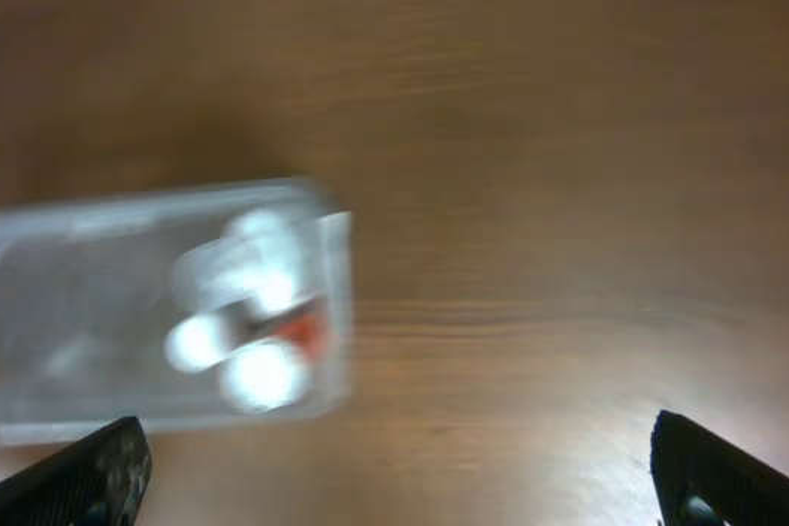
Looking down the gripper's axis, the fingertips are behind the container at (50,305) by 26.7 cm.
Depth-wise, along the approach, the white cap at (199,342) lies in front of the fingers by 14.8 cm.
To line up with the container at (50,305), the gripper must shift left.
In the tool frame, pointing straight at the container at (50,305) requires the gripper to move down.
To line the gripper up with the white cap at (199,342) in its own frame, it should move 10.0 cm to the left and 7.4 cm down.
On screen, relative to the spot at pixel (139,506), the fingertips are higher.
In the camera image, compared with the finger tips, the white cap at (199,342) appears higher.
